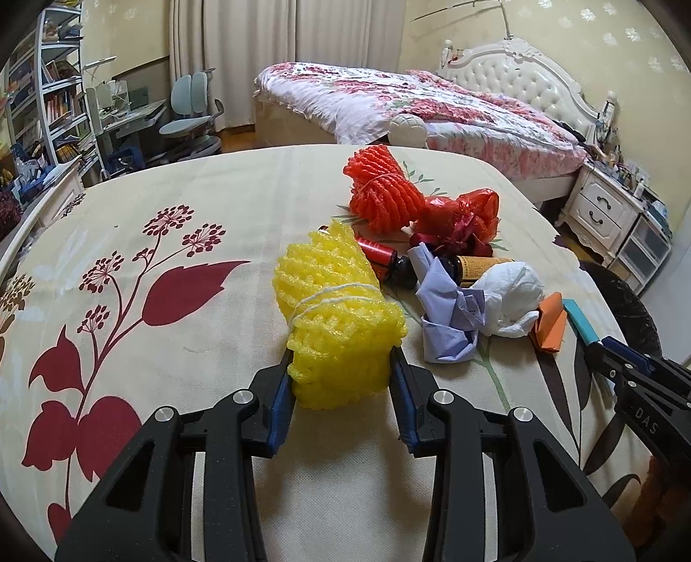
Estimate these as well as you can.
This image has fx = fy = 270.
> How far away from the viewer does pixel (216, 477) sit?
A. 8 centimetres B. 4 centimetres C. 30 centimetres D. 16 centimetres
B
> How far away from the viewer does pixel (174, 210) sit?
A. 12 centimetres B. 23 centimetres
B
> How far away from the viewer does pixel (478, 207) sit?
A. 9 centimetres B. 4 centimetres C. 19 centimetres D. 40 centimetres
C
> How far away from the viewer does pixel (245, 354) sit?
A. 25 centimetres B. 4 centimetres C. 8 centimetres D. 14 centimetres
D
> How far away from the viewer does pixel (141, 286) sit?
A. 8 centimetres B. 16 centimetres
B
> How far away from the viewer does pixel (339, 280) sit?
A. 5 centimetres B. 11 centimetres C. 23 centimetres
B
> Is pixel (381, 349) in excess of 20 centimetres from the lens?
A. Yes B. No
B
